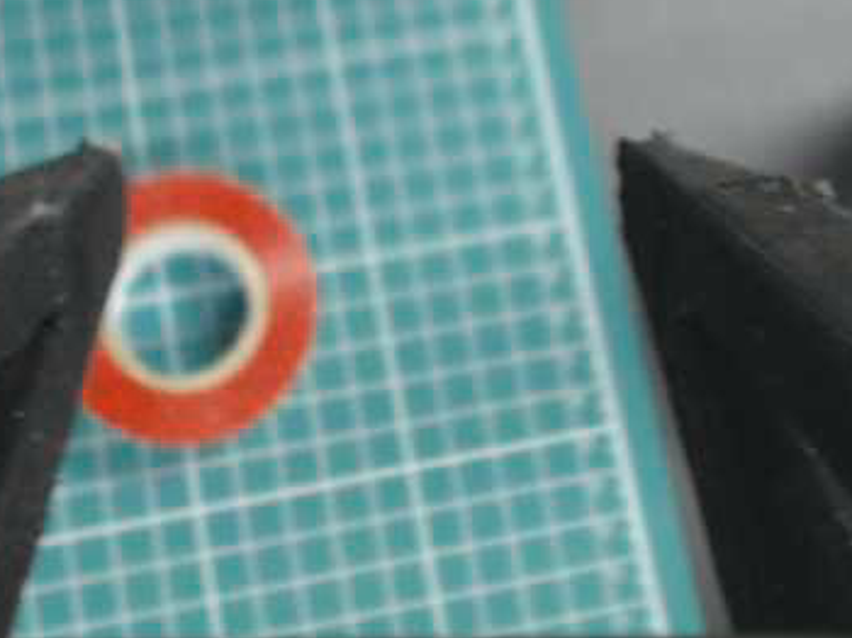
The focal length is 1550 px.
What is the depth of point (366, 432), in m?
0.360
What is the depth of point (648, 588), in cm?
35.5
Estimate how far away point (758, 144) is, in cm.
38.6
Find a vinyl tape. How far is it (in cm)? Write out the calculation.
Location: (288, 320)
Edges: (181, 447), (238, 183)
Size in pixels = √((238 - 181)² + (447 - 183)²) = 270 px
Physical size ≈ 6.0 cm
Distance = focal length × physical size / size in pixels = 1550 × 6.0 / 270 = 34.4 cm
